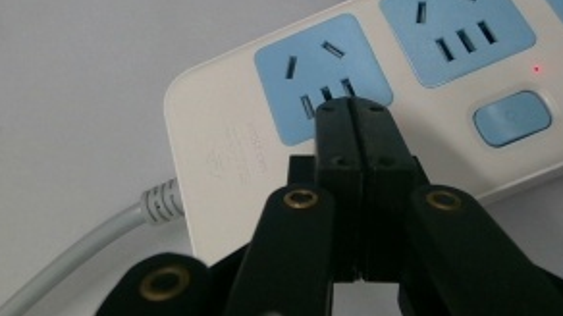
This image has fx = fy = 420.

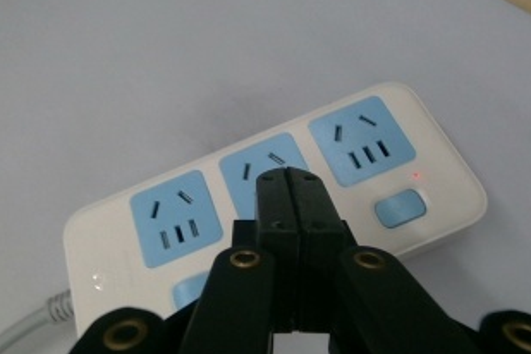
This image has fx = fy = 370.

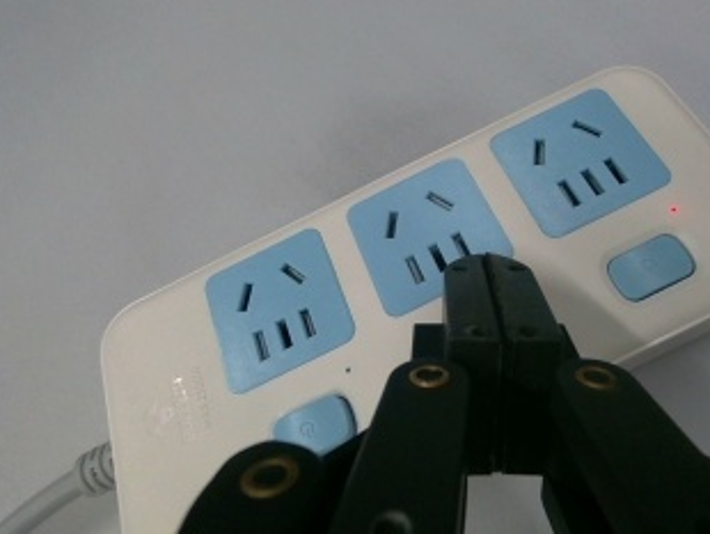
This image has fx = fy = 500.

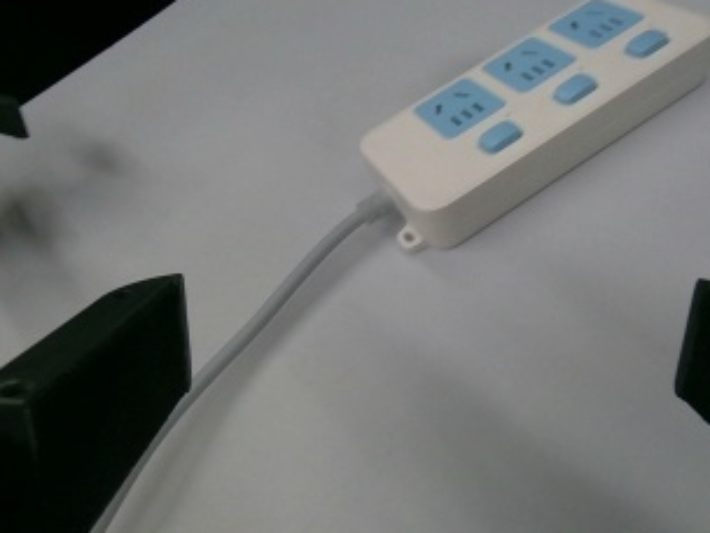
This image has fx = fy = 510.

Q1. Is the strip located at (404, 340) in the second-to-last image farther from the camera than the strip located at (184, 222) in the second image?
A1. No.

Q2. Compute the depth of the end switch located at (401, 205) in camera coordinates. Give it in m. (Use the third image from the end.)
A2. 0.144 meters.

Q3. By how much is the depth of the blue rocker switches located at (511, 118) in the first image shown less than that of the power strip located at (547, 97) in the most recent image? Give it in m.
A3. 0.123 meters.

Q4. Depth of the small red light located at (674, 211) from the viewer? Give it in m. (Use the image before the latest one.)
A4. 0.116 meters.

